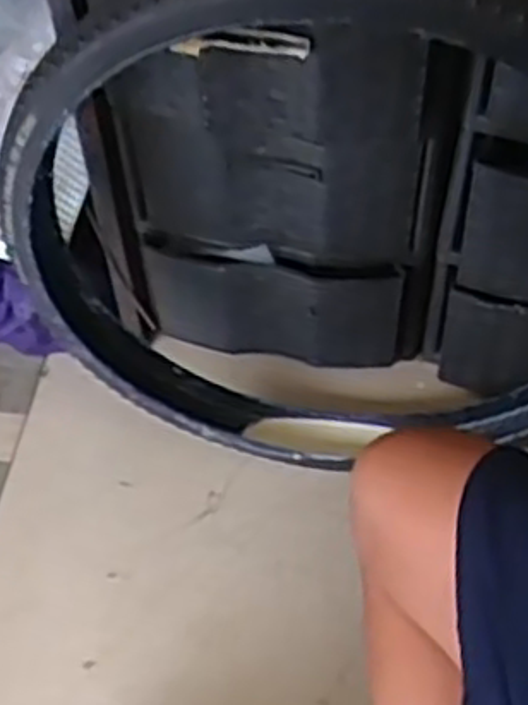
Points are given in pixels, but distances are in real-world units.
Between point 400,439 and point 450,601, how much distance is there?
0.400 ft

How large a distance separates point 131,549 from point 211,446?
0.484ft

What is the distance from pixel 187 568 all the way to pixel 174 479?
109 millimetres

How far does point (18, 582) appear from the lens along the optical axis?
1.196m

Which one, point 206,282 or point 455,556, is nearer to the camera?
point 455,556

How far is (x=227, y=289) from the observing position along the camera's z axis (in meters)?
1.234

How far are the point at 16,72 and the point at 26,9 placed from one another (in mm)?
72

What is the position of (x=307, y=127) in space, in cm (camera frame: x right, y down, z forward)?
(4.1, -21.1, 98.6)

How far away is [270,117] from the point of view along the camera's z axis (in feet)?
3.210

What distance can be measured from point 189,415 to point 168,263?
0.576 feet

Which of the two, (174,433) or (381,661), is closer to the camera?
(381,661)

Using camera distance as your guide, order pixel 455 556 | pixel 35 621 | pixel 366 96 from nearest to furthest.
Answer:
pixel 455 556 < pixel 366 96 < pixel 35 621

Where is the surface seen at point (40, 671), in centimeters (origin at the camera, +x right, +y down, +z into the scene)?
(-23.3, 33.1, 113.8)

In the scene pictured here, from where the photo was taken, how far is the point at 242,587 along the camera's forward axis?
1188mm

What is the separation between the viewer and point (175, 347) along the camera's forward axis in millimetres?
1337

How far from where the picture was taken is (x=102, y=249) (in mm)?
1240

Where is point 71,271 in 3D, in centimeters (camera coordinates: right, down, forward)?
(-20.8, -8.8, 115.3)

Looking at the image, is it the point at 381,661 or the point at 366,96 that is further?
the point at 366,96

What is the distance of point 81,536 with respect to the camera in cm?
122.9

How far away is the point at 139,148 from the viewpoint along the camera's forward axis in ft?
3.586

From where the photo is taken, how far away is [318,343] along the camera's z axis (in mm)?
1289

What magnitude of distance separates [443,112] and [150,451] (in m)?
0.543

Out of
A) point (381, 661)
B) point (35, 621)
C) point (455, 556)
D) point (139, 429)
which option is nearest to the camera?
point (455, 556)
